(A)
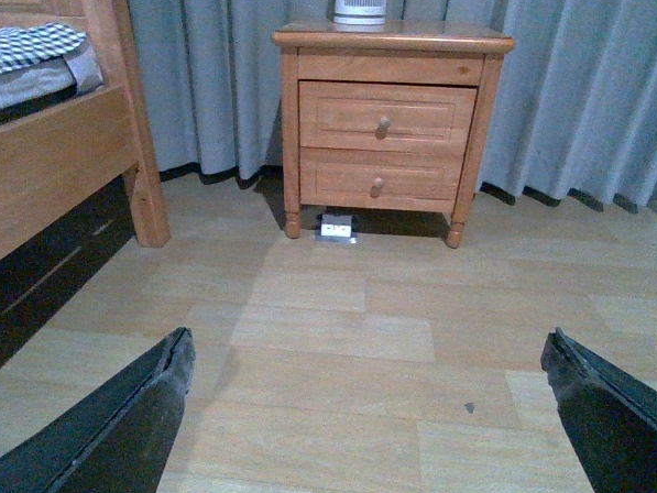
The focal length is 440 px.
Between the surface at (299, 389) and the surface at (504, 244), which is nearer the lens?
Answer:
The surface at (299, 389)
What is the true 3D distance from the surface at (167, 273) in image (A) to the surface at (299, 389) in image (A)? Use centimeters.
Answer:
47.4 cm
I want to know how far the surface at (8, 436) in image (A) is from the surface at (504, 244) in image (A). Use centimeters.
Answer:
110.2 cm
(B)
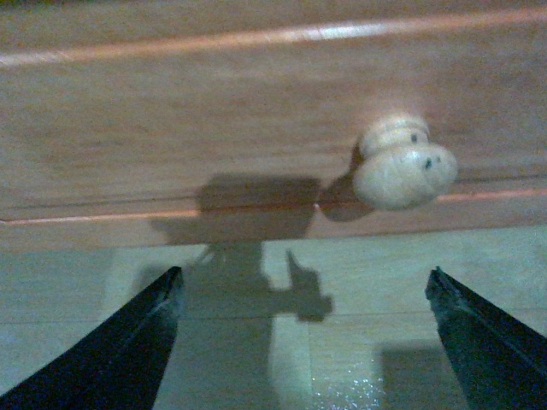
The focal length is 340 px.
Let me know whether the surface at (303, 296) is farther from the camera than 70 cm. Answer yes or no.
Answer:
No
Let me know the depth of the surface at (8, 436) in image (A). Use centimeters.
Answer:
64.1 cm
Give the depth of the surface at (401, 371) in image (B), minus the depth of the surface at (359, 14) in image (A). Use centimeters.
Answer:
-59.1 cm
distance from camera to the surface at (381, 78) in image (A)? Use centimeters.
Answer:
89.0 cm
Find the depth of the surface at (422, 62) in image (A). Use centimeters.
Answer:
87.1 cm
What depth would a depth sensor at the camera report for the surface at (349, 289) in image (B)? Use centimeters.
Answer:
42.8 cm
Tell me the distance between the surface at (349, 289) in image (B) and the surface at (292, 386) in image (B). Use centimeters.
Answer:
13.1 cm
